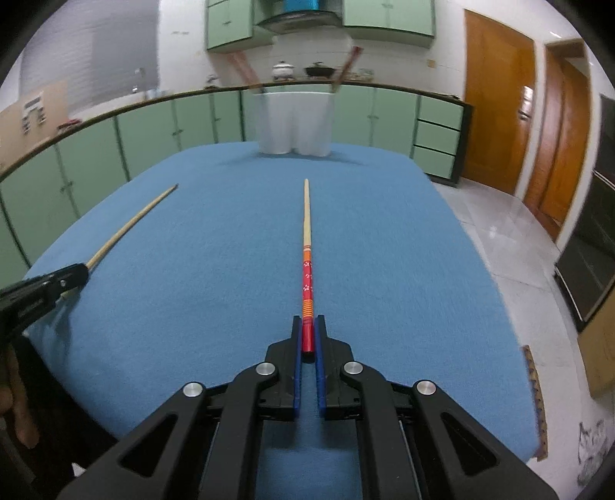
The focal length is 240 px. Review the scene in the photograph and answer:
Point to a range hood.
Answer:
[298,17]

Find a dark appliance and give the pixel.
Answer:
[592, 246]

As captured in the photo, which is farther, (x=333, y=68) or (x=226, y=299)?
(x=333, y=68)

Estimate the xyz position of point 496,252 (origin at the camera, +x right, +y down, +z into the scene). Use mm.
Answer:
(1066, -57, 1023)

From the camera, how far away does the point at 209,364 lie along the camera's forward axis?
110 mm

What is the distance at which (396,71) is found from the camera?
163.8cm

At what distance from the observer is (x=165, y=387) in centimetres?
9.6

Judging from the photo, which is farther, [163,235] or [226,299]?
[163,235]

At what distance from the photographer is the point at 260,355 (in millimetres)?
116

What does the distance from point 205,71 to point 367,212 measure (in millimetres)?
2860

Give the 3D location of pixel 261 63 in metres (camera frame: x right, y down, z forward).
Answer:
(-0.540, -2.309, 1.983)

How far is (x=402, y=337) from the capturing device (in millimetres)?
124

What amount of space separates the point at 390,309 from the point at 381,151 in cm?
43.3

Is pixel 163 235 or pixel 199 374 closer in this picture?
pixel 199 374

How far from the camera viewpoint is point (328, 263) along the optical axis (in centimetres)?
17.3

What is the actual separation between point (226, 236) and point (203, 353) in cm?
11.2

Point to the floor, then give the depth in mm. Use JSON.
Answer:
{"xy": [500, 226], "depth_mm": 1252}

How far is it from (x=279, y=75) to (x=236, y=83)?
83.7cm

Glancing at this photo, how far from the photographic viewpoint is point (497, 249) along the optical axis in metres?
1.04

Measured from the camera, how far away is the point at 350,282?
159 millimetres
